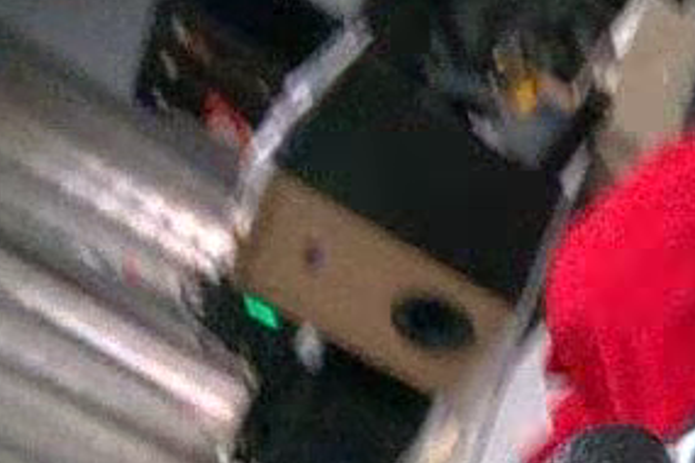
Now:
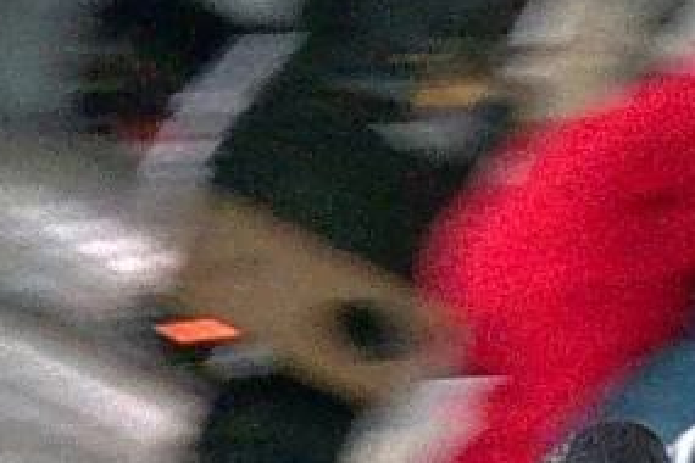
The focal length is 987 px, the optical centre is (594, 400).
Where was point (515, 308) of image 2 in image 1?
[615, 317]
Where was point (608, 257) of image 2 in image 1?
out of view
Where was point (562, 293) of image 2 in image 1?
[664, 306]
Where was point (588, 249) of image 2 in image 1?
[693, 265]
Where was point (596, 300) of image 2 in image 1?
out of view
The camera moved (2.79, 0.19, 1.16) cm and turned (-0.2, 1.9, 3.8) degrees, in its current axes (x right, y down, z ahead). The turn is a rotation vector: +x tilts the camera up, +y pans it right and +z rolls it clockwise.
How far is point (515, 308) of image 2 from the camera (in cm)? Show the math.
Match in image 1: (615, 317)
Lens distortion: small
With the camera's turn undone = (615, 317) rotated by (0.2, -1.9, -3.8) degrees = (577, 313)
Shift in x = 577 - 515 = 62 px
Pixels from centre = 577 - 594 = -17 px
Depth = (focal length * move right - pixels from centre * move ahead) / shift = (987 * 2.79 - (-17) * 1.16) / 62 = (2753.73 - (-19.72)) / 62 = 2773.45 / 62 = 44.7 cm
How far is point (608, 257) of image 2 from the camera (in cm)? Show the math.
Match in image 1: out of view, so can't triangulate
Depth by eye ~ 42.5 cm
